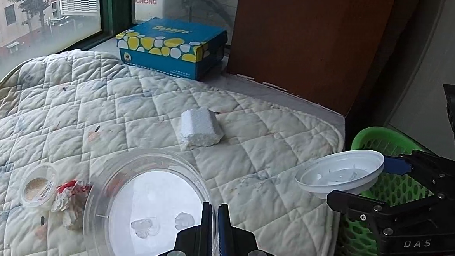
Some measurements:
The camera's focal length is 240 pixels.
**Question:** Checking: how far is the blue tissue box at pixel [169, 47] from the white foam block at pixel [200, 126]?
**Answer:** 8.4 inches or so.

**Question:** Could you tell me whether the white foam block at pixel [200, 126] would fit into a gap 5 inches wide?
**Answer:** Yep.

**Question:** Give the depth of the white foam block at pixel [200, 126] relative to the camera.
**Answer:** 14.0 inches.

